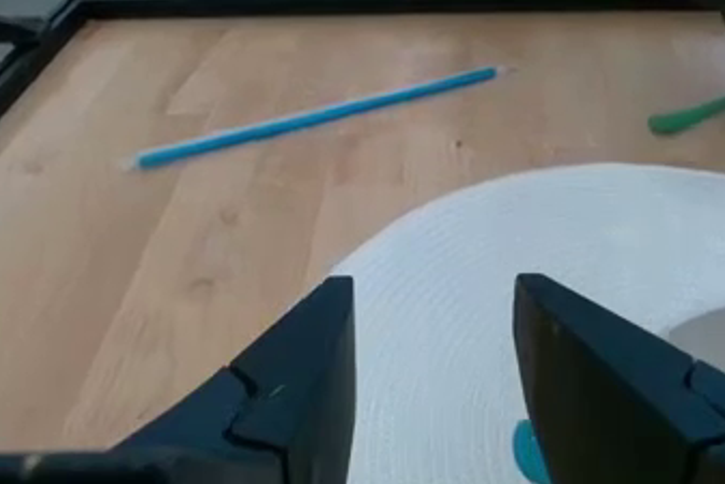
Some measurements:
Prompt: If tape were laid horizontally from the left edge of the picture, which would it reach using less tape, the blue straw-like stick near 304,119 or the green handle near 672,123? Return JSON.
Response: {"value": "the blue straw-like stick"}

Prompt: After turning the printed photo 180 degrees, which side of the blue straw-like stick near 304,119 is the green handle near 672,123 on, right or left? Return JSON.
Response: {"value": "left"}

